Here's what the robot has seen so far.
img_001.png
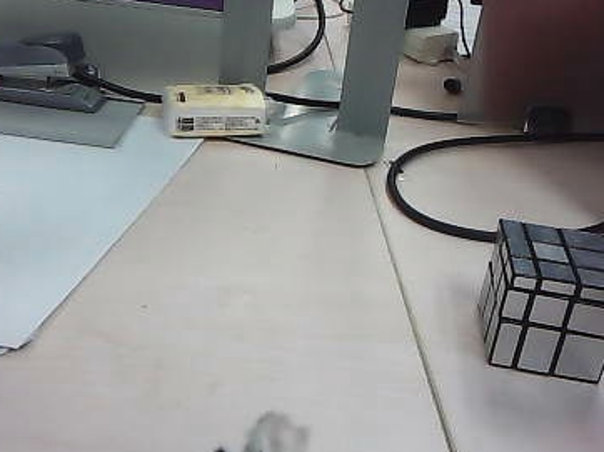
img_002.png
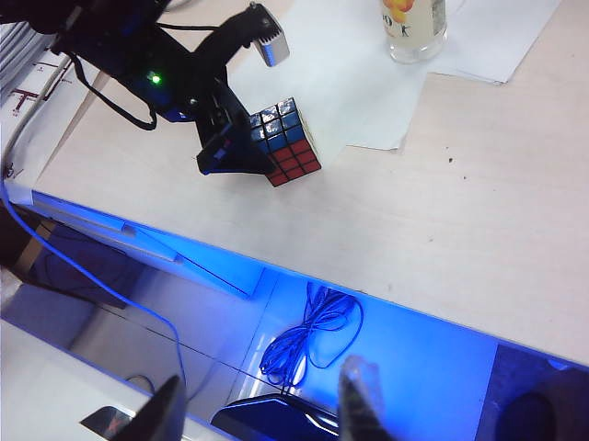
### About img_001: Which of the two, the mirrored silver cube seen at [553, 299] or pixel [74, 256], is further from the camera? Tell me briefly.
It's pixel [74, 256].

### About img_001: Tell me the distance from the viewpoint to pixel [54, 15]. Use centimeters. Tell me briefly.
Roughly 62.4 cm from the viewpoint.

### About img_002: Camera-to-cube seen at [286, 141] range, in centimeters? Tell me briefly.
40.7 cm, roughly.

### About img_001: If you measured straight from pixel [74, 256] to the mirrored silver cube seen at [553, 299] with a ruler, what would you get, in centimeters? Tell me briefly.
Just about 26.4 cm.

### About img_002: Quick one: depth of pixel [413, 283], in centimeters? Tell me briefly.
About 37.1 cm from the camera.

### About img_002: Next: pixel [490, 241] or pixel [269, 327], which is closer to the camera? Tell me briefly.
Pixel [490, 241] is in front.

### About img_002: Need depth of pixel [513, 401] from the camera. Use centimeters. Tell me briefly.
Close to 90.8 cm.

